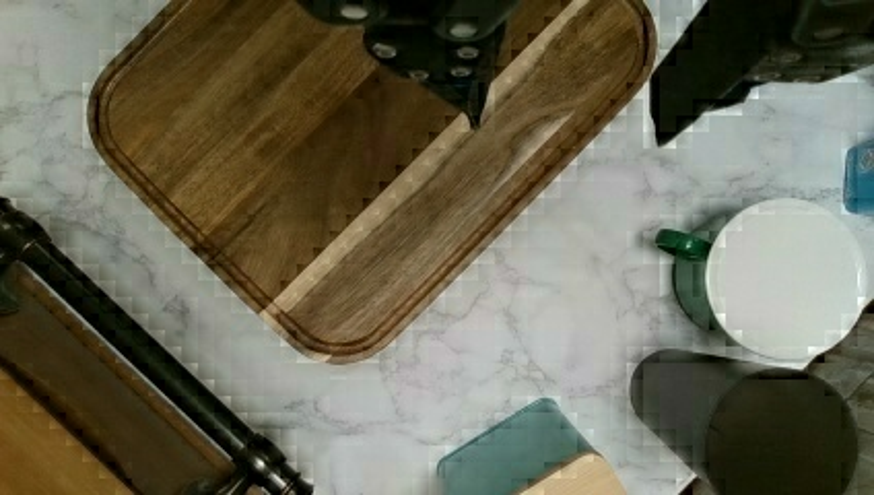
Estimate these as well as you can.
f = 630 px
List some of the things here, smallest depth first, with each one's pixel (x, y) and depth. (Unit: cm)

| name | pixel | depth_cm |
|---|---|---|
| black metal rail | [256, 458] | 43.4 |
| white round lid | [786, 279] | 45.7 |
| blue plastic object | [530, 444] | 47.2 |
| green mug | [689, 250] | 47.4 |
| wooden cutting board | [339, 196] | 50.8 |

